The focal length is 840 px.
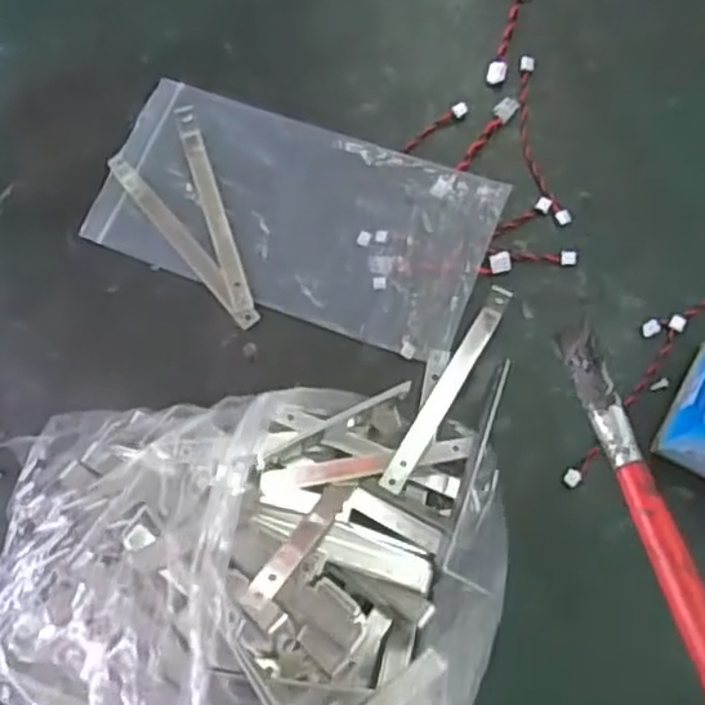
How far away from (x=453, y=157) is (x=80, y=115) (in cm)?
30.4

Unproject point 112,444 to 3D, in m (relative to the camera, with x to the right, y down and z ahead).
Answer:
(-0.156, 0.059, 0.548)

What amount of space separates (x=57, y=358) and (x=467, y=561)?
33.5cm

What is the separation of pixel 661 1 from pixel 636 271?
248 mm

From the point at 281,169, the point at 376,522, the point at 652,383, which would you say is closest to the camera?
the point at 376,522

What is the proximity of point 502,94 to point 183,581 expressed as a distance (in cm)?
45.2

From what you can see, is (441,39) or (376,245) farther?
(441,39)

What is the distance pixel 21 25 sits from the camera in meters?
0.704

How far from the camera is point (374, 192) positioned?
0.659 metres

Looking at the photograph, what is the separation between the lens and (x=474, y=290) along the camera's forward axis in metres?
0.619

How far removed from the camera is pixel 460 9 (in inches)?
28.04

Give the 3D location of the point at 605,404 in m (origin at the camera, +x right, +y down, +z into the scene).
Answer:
(0.081, 0.016, 0.271)

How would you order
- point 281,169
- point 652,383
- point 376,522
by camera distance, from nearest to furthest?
1. point 376,522
2. point 652,383
3. point 281,169

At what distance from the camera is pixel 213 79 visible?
703 millimetres

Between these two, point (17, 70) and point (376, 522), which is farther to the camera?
point (17, 70)

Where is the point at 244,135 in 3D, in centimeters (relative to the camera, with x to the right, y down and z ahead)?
(-8.8, -17.7, 68.2)

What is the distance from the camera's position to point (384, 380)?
2.017ft

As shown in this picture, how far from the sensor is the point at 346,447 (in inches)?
22.72

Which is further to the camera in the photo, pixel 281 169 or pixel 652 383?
pixel 281 169

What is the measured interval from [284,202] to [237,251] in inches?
2.17

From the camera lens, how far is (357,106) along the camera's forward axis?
0.689m

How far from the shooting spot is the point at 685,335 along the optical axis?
24.28 inches

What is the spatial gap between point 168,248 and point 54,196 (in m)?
0.104
